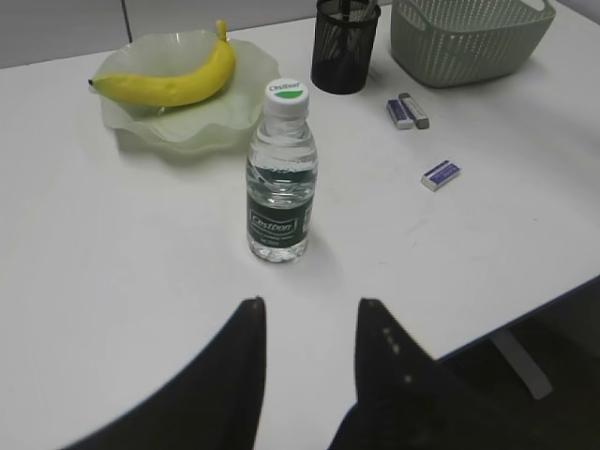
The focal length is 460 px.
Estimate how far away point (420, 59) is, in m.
0.627
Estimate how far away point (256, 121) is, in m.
0.503
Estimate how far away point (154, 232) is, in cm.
44.7
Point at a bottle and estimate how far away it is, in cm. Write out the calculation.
Pixel: (281, 178)
Edge pixels: (246, 170), (317, 170)
Span in the image = 317 − 246 = 71 px
Actual span ≈ 5.6 cm
Distance = focal length × actual span ÷ span in the image = 460 × 5.6 ÷ 71 = 36.3 cm
